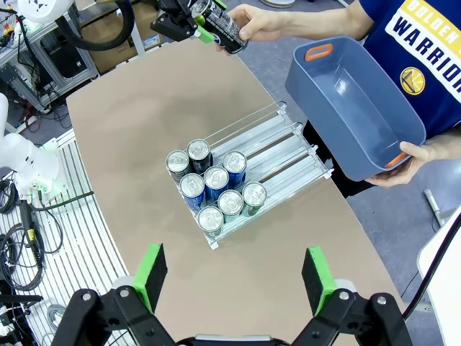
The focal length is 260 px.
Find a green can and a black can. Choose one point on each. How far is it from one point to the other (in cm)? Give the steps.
Green can: pixel (255, 194), depth ≈ 52.4 cm
Black can: pixel (209, 14), depth ≈ 35.0 cm
Offset in the image plane ≈ 30.1 cm
Depth offset = 52.4 - 35.0 = 17.4 cm
Straight-line distance = sqrt(offset in the image plane^2 + depth offset^2) = sqrt(30.1^2 + 17.4^2) = 34.8 cm
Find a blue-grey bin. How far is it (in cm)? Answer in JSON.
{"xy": [359, 112], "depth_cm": 51.4}
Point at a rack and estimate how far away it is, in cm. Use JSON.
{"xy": [284, 162], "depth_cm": 69.3}
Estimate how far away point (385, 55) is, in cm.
46.7
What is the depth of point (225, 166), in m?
0.543
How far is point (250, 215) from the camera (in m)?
0.621
